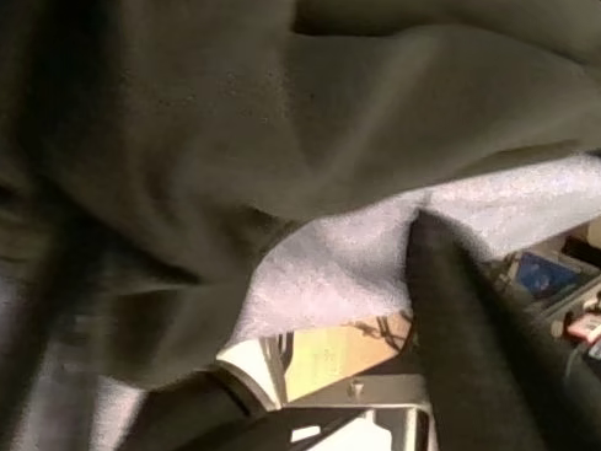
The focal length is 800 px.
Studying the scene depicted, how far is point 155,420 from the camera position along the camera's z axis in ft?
1.615

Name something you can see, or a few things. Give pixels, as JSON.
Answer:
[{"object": "garment", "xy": [173, 294]}]

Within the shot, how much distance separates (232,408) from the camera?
1.658ft

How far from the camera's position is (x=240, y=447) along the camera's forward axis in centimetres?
45.7

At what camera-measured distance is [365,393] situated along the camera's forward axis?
0.511 m
